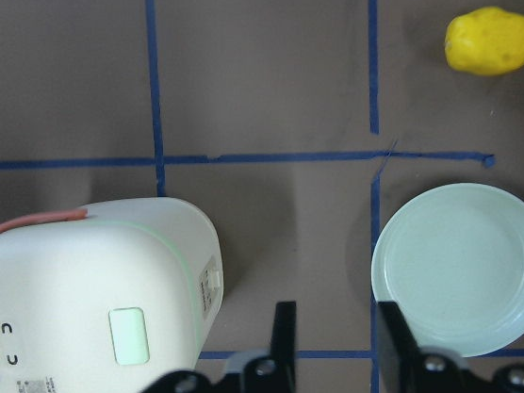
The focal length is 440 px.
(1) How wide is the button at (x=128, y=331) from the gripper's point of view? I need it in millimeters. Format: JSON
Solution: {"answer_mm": 26}
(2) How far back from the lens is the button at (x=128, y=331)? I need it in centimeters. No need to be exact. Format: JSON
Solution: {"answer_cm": 33}
